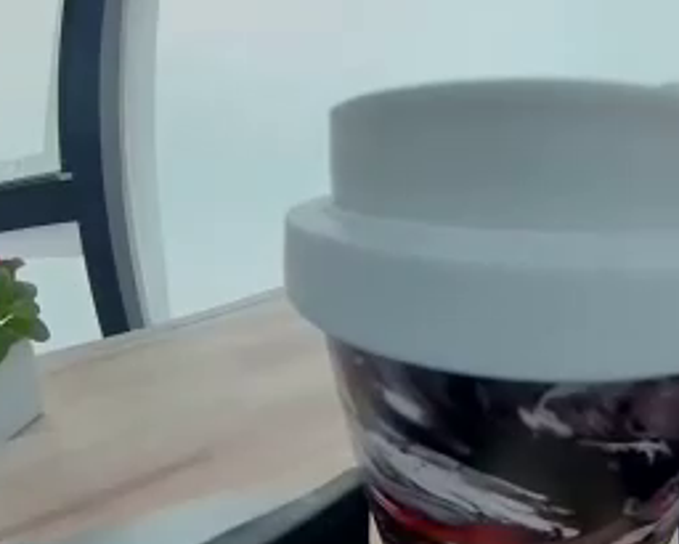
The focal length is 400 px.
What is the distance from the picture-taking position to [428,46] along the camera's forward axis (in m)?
0.866

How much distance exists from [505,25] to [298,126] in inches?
21.73

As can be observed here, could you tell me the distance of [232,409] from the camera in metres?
0.329

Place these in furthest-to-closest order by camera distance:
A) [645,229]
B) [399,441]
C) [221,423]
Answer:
[221,423] → [399,441] → [645,229]

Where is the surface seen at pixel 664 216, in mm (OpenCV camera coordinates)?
(43, -8, 42)

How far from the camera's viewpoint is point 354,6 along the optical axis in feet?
2.786

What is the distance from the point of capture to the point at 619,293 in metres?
0.041

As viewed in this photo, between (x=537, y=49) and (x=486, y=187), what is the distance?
107.5cm

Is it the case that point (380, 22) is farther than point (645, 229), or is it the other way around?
point (380, 22)

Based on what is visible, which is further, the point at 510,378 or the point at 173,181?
the point at 173,181

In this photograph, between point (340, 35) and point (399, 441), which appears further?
point (340, 35)

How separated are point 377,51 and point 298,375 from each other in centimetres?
78.2

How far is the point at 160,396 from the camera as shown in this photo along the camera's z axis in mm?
362

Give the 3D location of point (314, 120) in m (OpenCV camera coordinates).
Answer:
(-0.069, -0.336, 0.919)

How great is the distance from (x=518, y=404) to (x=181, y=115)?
1.020m

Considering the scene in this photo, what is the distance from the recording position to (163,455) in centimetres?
28.5

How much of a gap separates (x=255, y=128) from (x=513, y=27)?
2.148 ft

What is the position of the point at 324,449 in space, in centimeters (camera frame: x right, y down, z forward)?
(-1.5, 11.8, 26.9)

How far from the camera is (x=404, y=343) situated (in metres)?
0.056

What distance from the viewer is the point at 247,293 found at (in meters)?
1.028

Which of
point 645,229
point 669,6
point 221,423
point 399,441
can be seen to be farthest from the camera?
point 669,6

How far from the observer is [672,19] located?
31.29 inches

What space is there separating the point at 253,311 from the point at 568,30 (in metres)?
1.001
